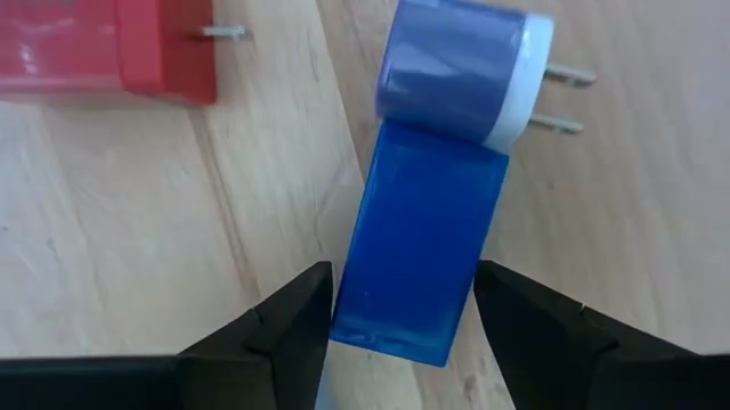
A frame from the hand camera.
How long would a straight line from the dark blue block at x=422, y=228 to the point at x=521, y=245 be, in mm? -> about 41 millimeters
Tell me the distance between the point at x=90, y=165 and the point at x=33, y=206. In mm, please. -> about 25 millimeters
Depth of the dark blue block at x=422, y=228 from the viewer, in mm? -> about 95 millimeters
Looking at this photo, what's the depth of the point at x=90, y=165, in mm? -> about 120 millimeters
